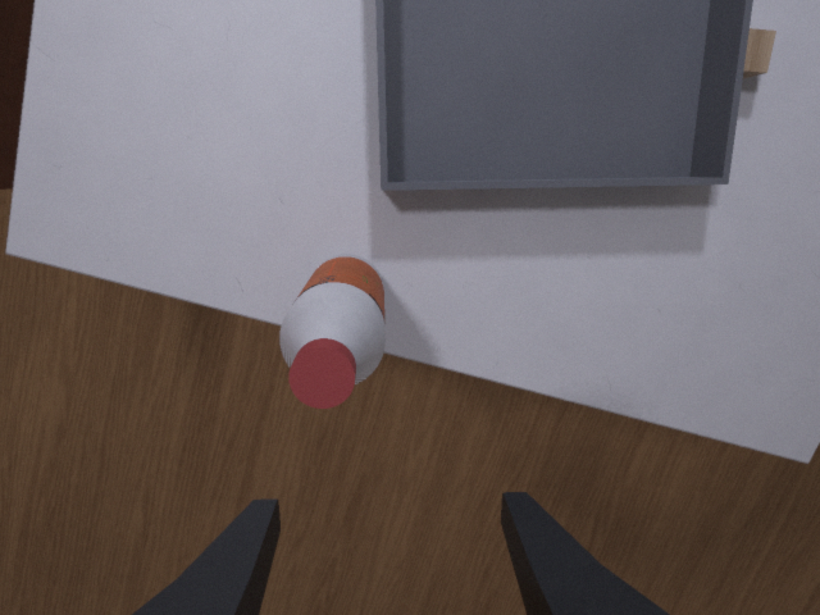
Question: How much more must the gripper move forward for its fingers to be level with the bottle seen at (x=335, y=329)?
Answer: 0.113 m ahead.

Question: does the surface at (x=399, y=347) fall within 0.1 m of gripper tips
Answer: no

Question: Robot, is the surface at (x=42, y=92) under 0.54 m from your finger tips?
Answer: yes

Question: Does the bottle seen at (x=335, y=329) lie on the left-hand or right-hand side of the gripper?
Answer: Left, that's it.

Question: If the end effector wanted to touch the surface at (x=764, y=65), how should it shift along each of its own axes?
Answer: It's 0.262 m right, 0.161 m up and 0.251 m forward.

